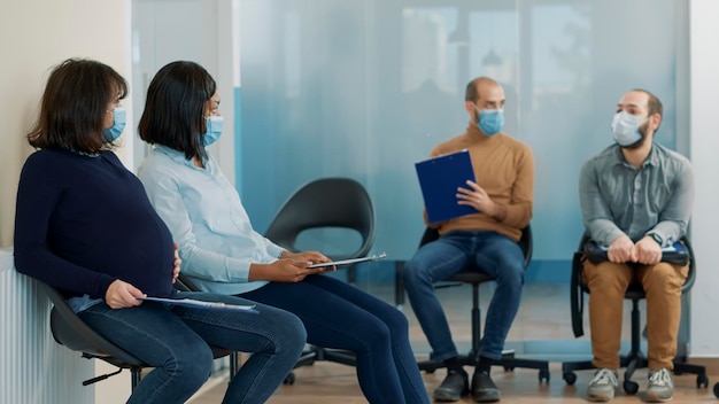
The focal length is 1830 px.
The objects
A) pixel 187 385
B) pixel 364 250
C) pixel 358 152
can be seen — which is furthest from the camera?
pixel 358 152

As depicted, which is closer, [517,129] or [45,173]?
[45,173]

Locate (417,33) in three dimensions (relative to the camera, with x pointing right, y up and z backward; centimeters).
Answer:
(30, 87, -942)

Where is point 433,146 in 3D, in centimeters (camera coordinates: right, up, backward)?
(38, 29, -943)

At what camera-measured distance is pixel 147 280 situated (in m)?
4.90

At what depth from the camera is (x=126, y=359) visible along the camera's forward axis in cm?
474

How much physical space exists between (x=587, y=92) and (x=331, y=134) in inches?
52.9

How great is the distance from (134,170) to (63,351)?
1.90m

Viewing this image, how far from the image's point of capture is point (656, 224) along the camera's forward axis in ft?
26.4

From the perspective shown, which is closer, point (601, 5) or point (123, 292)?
point (123, 292)

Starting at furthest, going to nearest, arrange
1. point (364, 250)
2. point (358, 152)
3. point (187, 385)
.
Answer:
point (358, 152) > point (364, 250) > point (187, 385)

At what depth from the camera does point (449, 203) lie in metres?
8.19

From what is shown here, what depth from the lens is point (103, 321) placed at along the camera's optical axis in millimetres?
4754

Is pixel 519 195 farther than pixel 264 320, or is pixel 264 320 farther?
pixel 519 195

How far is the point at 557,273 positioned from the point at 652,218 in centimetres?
136

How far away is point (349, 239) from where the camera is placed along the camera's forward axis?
9495 millimetres

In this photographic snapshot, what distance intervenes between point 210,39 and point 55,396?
13.9ft

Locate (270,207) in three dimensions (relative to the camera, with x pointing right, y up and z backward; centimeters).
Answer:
(-47, -3, -962)

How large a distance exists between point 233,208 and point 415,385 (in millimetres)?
811

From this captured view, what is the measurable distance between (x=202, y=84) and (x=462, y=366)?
2641mm

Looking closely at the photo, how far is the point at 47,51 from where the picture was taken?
218 inches

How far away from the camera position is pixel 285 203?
865 cm

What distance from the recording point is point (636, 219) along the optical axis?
8.07 meters
